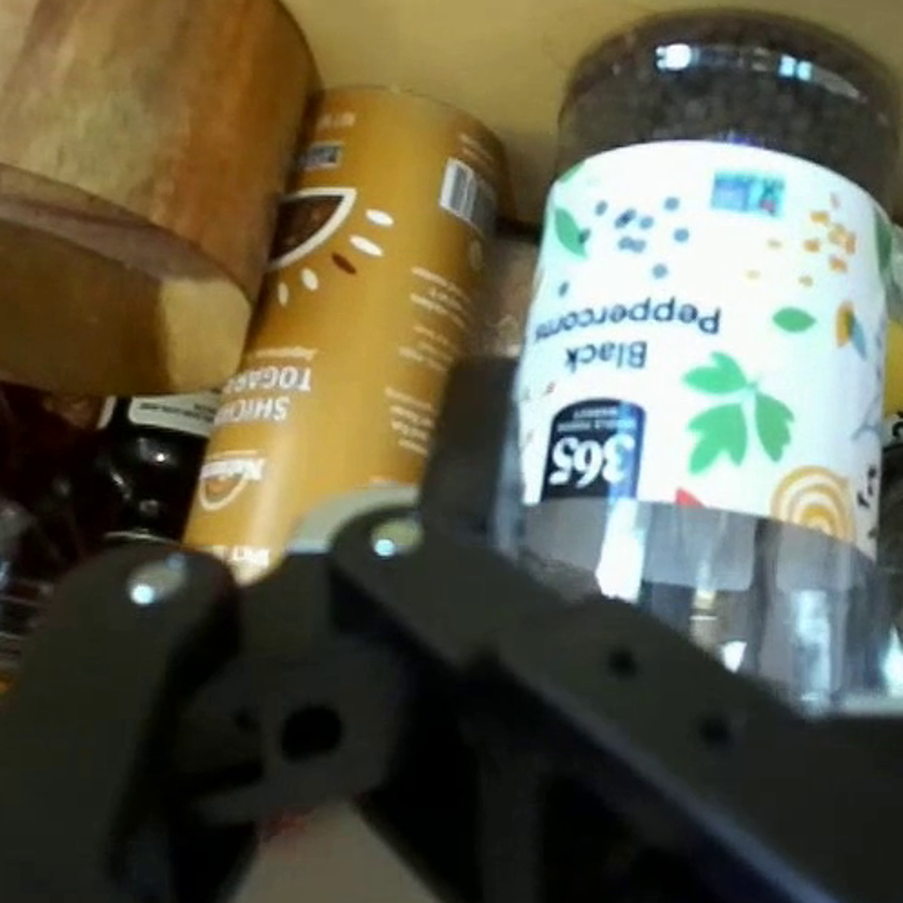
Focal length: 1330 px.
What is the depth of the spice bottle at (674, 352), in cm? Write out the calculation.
Physical size ≈ 6.2 cm
Edge pixels: (523, 349), (882, 357)
Apparent size = √((882 − 523)² + (357 − 349)²) = 359 px
Depth = focal length × physical size ÷ apparent size = 1330 × 6.2 ÷ 359 = 23.0 cm
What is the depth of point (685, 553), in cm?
20.2
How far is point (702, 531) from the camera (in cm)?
20.3
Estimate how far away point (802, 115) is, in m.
0.23
